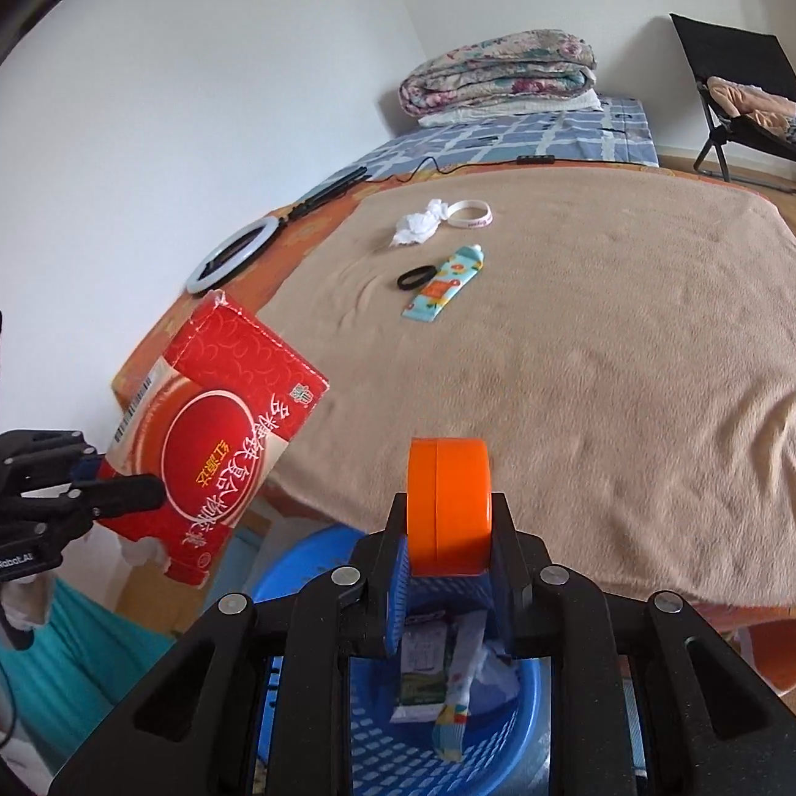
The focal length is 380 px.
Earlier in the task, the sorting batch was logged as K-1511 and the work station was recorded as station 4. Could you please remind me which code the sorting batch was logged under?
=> K-1511
Would the orange puck @ 450,506 make it through a 0.01 metres-wide passage? Write 1 for yes and 0 for no.
=> 0
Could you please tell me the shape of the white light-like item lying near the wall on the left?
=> It is shaped like a ring.
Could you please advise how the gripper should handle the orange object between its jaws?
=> Keep a steady, even grip on its sides and avoid opening the jaws until it is over the place where it should be released.
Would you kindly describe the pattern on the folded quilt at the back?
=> It has a floral pattern.
